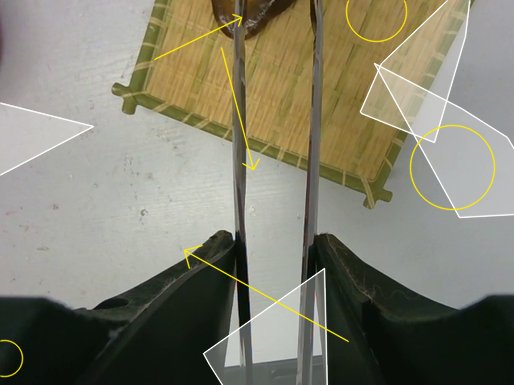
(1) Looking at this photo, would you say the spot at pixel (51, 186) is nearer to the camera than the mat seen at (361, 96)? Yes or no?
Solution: No.
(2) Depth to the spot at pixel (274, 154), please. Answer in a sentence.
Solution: Its depth is about 27.9 cm.
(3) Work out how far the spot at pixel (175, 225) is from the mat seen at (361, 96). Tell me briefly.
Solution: Just about 19.2 cm.
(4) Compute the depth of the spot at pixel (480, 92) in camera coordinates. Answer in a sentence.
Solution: That's 26.5 cm.
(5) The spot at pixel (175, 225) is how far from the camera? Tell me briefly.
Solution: About 31.6 cm from the camera.
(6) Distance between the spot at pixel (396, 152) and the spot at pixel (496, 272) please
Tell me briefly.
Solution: Close to 16.2 cm.
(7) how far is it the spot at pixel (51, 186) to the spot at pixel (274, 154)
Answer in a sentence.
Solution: My estimate is 19.6 cm.
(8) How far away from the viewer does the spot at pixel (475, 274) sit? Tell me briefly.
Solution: 31.1 cm from the camera.
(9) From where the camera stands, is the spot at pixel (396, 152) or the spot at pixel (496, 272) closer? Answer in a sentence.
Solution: The spot at pixel (396, 152) is closer.
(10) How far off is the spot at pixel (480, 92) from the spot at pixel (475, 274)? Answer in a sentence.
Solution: It's about 16.6 cm.
